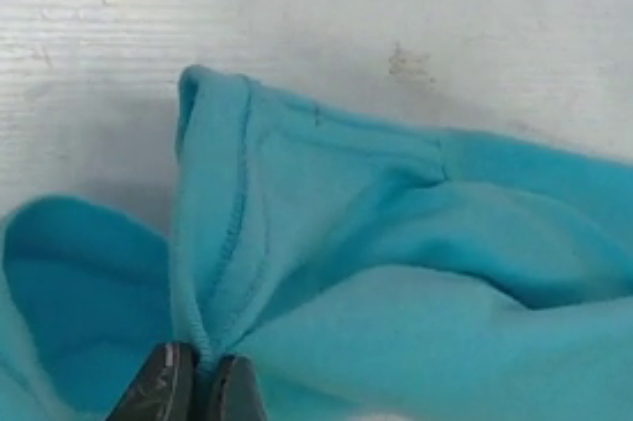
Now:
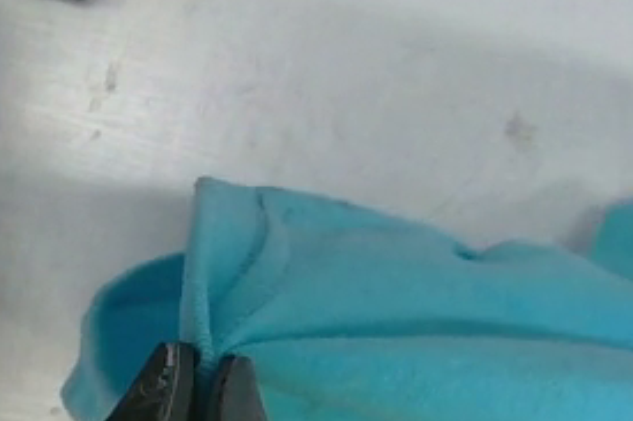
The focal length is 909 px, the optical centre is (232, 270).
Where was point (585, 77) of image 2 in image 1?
out of view
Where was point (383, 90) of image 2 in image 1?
[217, 55]
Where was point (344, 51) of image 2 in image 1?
[155, 17]
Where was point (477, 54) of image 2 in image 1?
out of view
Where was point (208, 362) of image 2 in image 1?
on the gripper
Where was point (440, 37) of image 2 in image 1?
out of view
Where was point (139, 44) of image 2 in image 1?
out of view
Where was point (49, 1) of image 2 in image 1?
out of view
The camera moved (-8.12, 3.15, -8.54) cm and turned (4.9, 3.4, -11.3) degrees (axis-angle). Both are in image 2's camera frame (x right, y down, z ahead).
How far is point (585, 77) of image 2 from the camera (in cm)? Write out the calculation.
In image 1: out of view, so can't triangulate
Estimated depth ~ 43.4 cm
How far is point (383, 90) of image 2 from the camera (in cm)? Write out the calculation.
In image 1: (217, 55)
Lens distortion: small
With the camera's turn undone = (217, 55) rotated by (-4.9, -3.4, 11.3) degrees = (198, 131)
Parallax in x = 198 - 383 = -185 px
Pixels from centre = 198 - 232 = -34 px
Depth = (focal length * move right - pixels from centre * move ahead) / parallax = (909 * (-8.12) - (-34) * (-8.54)) / (-185) = (-7381.08 - 290.36) / (-185) = -7671.44 / (-185) = 41.5 cm
